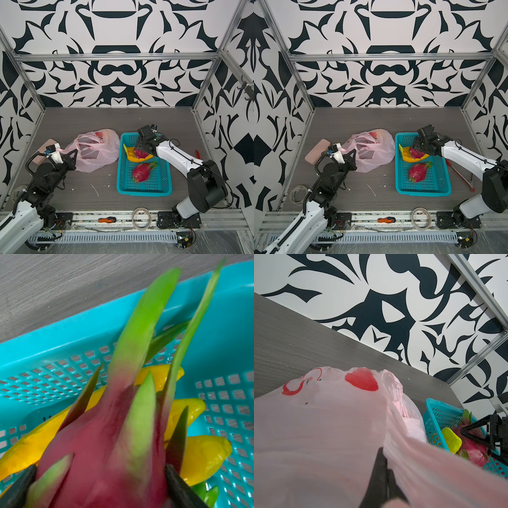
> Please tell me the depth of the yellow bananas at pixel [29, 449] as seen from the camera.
Roughly 11.9 cm
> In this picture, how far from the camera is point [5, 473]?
Roughly 11.2 cm
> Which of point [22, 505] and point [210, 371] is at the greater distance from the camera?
Point [210, 371]
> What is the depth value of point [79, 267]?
Roughly 20.3 cm
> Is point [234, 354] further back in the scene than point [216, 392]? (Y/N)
N
